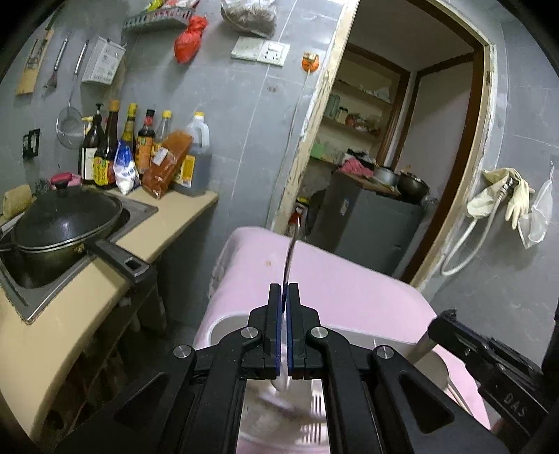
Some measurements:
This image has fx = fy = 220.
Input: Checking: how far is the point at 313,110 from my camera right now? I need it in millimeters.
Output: 584
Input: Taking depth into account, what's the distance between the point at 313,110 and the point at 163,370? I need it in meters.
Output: 0.700
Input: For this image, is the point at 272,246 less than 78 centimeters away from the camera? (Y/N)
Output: Y
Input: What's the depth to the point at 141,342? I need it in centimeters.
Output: 79.4
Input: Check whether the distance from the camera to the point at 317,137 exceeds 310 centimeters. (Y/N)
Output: N
